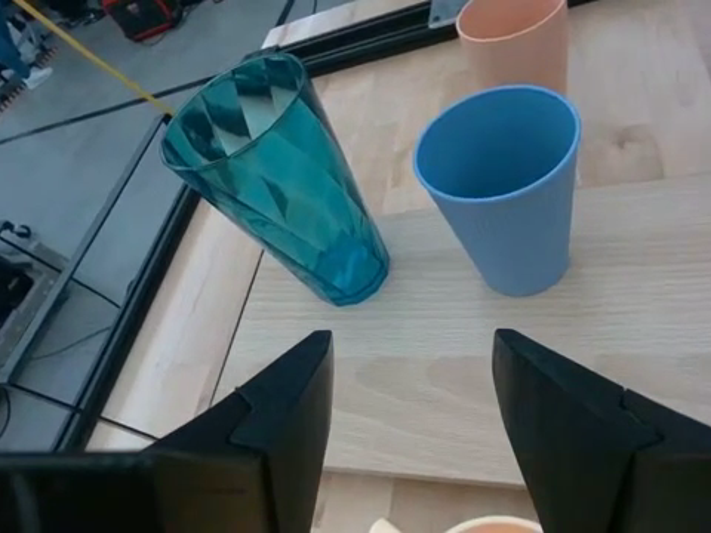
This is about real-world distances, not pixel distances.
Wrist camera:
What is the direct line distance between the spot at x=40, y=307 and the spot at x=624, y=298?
approx 2.316 m
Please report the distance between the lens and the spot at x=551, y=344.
The depth is 0.272 m.
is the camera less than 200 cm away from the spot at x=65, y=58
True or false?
false
